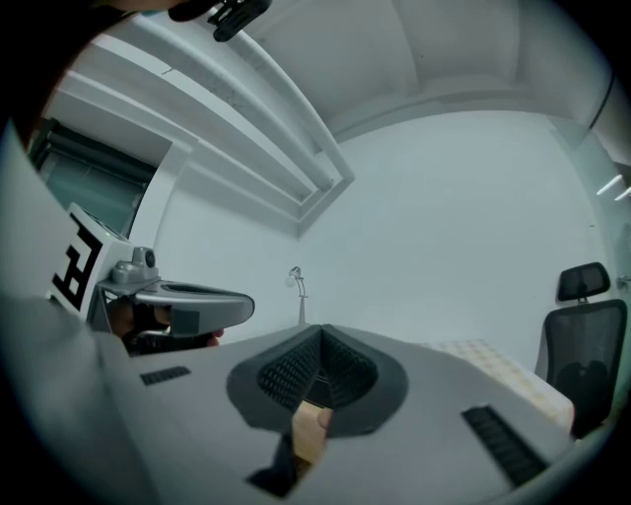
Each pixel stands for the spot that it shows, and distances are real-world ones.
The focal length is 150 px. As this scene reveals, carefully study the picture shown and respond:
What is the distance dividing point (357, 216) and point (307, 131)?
122.5 centimetres

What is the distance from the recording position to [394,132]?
0.967m

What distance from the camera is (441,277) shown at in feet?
2.110

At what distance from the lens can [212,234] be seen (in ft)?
2.298

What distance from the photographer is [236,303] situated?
0.126m

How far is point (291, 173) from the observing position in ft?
3.574

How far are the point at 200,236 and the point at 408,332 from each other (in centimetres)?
120.9

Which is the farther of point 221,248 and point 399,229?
point 399,229

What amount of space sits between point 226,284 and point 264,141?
3.562ft

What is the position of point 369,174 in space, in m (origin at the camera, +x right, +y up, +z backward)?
(0.377, 0.588, -1.020)

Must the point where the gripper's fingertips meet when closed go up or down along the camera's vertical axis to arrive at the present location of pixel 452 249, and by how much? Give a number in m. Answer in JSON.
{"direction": "up", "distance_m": 0.066}

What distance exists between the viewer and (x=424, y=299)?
667mm

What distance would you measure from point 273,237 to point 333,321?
720mm

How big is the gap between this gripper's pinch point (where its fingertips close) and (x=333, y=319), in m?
0.909

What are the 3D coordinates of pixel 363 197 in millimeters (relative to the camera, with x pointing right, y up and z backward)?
(314, 386, -1004)

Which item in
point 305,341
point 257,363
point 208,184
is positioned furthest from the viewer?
point 208,184

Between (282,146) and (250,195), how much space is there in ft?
1.270

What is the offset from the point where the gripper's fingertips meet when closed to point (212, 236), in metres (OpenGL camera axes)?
(-0.572, 0.136, -0.593)

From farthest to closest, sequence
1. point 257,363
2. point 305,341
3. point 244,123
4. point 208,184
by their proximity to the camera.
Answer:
point 244,123, point 208,184, point 305,341, point 257,363

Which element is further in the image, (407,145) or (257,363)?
(407,145)

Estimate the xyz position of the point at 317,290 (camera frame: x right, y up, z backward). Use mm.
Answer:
(-11, -278, -1035)

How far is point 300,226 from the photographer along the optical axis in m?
1.281

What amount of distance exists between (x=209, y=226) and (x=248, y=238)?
251 millimetres

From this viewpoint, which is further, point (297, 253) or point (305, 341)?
point (297, 253)

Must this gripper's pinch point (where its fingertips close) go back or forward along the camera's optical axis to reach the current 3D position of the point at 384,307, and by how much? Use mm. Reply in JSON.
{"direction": "forward", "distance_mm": 666}

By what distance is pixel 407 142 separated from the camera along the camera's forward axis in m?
0.890

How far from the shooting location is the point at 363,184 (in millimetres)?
1027
